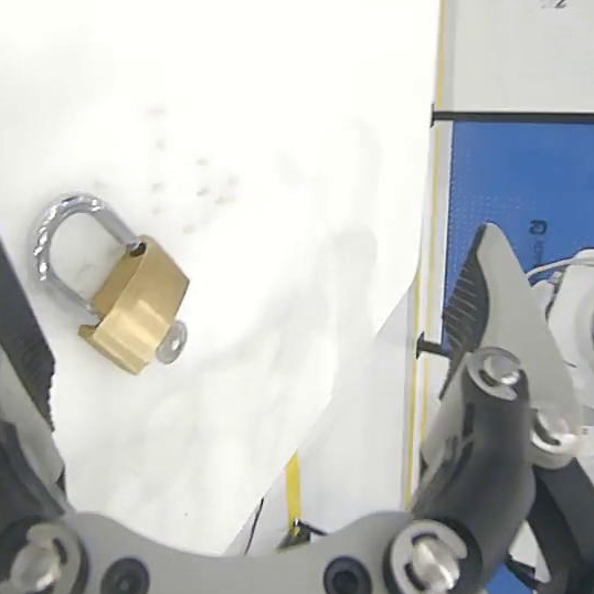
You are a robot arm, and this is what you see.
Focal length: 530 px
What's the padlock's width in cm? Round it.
approximately 4 cm
